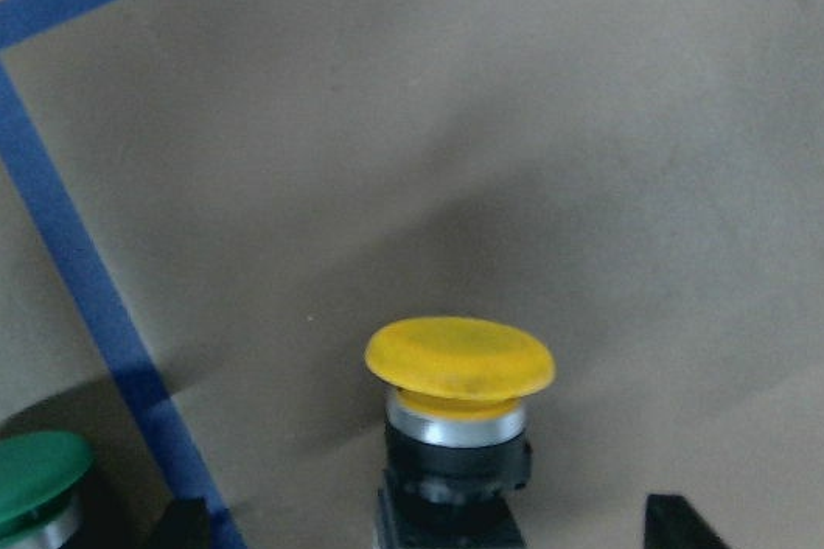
1. If the image were rotated by 180 degrees, would the green button at (0, 489) lie to the right or left of the yellow button at (484, 363)?
right
2. Imagine showing someone this image flipped left-to-right; which object would they see farther right, the yellow button at (484, 363) or the green button at (0, 489)?
the green button
